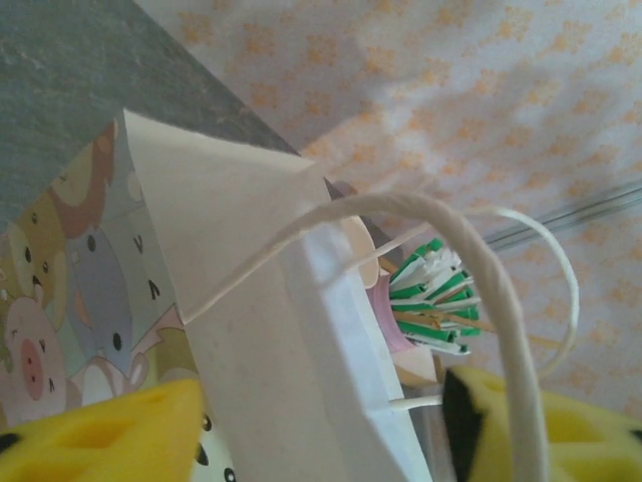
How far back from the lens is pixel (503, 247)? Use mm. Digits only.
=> 953
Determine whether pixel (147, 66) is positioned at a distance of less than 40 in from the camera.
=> Yes
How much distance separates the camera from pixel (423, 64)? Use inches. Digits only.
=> 24.6
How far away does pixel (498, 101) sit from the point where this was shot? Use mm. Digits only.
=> 674
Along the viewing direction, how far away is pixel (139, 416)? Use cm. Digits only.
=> 7.1
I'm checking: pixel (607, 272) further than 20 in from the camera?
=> Yes
